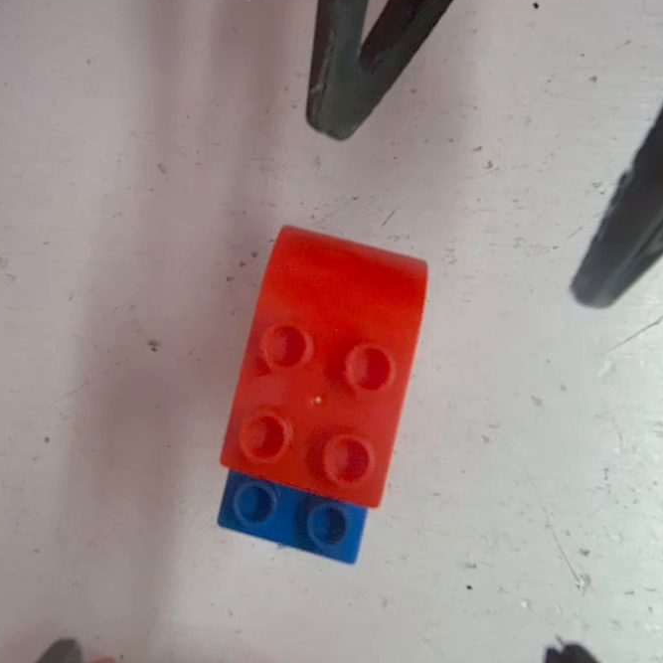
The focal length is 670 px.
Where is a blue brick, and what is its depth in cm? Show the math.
Position in the image: (276, 514)
Opposite edges: (222, 497), (361, 537)
Span in the image = sqrt((361 - 222)**2 + (537 - 497)**2) = 145 px
True span ~ 2.9 cm
Depth = focal length * true span / span in the image = 670 * 2.9 / 145 = 13.4 cm
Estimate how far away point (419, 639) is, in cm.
21.4
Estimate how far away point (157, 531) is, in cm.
22.0
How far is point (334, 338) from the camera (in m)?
0.126
